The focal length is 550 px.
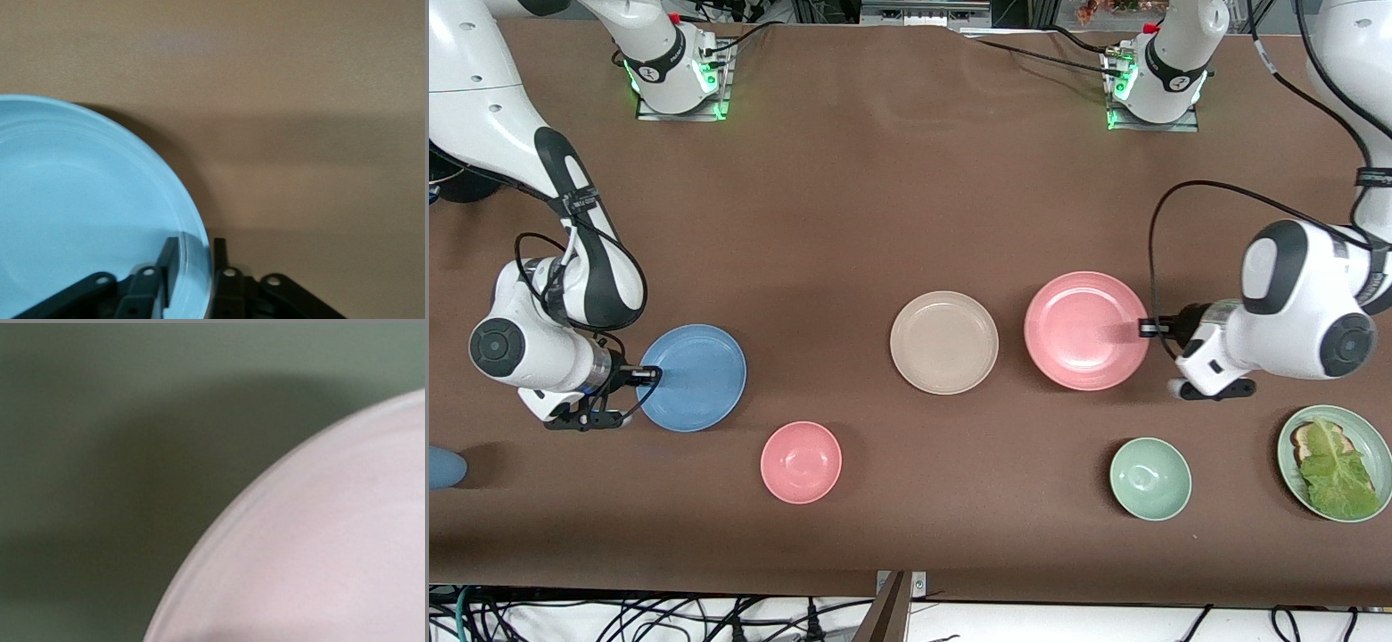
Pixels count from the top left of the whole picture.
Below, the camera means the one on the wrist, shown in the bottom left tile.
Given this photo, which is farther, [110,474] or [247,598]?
[110,474]

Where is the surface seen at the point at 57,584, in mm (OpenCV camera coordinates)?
(-83, 55, 282)

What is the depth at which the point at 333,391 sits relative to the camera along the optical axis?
290mm

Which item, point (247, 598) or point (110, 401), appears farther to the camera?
point (110, 401)

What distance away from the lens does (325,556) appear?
0.149 metres

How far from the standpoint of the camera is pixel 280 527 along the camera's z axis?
0.462 ft

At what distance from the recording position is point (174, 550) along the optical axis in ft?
0.970

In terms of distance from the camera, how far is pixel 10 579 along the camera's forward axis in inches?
10.75

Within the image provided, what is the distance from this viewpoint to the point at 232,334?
264 millimetres

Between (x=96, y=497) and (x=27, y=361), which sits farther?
(x=96, y=497)

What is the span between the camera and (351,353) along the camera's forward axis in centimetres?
28.5

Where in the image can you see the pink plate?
(381, 623)

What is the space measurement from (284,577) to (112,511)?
0.486 ft

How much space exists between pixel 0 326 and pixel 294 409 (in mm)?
144

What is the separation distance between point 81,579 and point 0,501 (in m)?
0.060

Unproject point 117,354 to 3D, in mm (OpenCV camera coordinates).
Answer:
(-43, -57, 251)

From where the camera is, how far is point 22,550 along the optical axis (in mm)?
270

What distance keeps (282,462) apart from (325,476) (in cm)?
1.4
